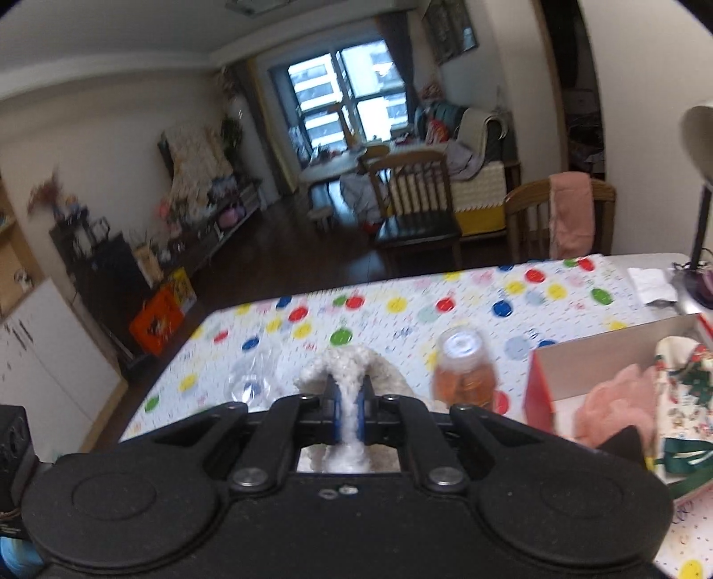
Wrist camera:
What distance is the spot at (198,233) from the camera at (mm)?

approx. 3115mm

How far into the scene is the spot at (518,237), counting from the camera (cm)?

approx. 101.0cm

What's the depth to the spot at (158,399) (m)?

approx. 0.610m

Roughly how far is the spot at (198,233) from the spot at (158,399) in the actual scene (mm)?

approx. 2912mm

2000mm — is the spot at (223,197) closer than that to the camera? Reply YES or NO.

NO

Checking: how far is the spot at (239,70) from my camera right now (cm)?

approx. 376.9cm

